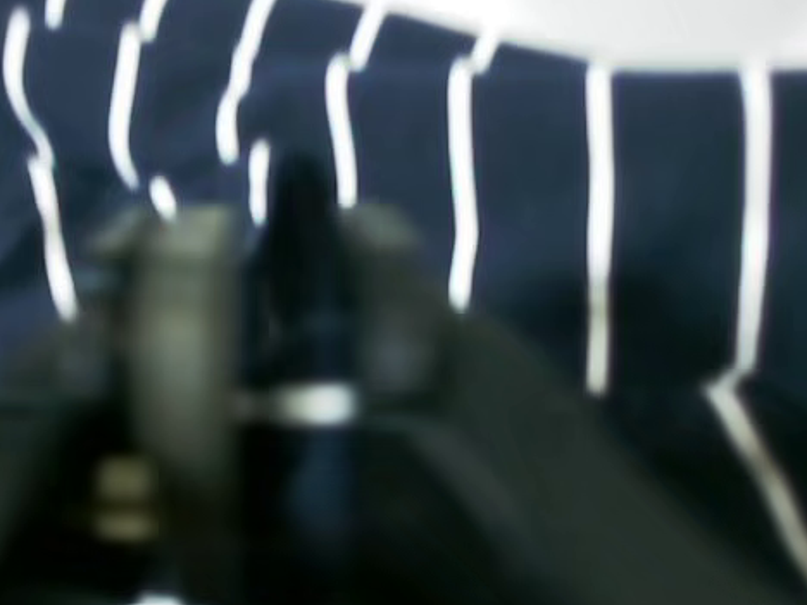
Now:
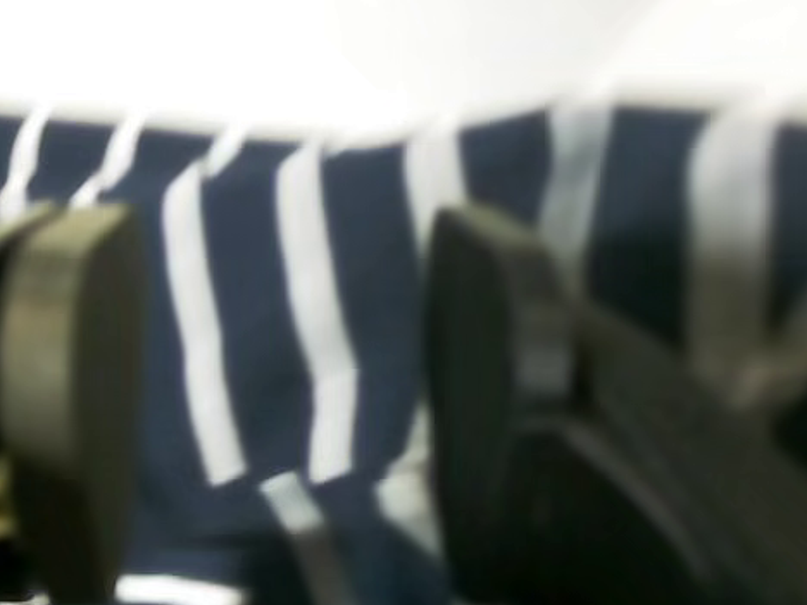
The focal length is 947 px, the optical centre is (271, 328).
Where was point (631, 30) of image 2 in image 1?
out of view
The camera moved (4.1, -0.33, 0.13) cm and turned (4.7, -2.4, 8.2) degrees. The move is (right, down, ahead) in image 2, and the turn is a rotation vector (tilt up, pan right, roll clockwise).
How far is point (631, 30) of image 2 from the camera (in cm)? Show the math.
Match in image 1: out of view, so can't triangulate
Depth ~ 19.2 cm
